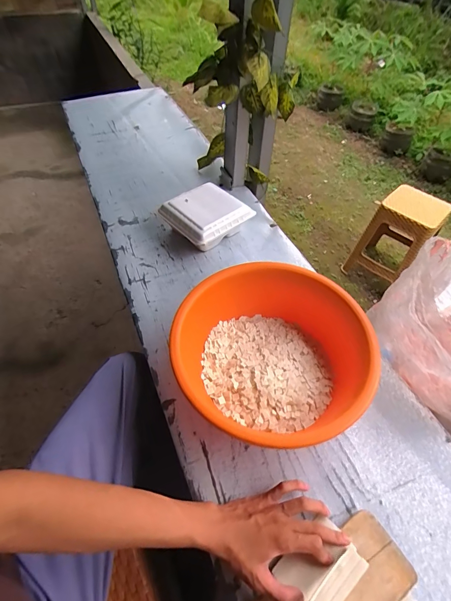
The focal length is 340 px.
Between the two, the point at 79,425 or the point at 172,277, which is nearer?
the point at 79,425

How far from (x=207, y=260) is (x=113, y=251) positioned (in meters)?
0.23

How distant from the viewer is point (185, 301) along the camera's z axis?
56.3 cm

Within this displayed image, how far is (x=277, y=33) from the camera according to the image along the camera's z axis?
0.69 metres

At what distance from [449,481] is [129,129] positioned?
1284 millimetres

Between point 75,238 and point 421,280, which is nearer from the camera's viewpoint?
point 421,280

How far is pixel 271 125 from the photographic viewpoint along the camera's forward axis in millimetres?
847

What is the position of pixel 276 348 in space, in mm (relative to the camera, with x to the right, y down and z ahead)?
(92, 86, 611)

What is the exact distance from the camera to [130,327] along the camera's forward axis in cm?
156.3

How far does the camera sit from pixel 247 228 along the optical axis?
0.82m

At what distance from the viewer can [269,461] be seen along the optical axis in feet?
1.70

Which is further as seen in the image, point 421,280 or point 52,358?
point 52,358

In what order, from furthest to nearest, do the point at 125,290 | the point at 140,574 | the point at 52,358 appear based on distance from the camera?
the point at 52,358
the point at 125,290
the point at 140,574

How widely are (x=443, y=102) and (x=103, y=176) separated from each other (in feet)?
7.78

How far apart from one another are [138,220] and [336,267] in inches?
53.55

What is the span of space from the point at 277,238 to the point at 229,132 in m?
0.30

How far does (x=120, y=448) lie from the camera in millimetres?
559

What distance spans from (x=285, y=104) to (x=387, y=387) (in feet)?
2.21

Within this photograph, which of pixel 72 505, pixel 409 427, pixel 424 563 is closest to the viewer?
pixel 72 505

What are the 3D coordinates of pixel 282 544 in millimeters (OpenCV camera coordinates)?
(70, 301, 416)

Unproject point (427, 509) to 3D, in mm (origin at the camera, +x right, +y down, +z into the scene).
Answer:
(284, 294, 475)

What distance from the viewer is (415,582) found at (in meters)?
0.42

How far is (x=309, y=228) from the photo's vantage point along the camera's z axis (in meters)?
2.22
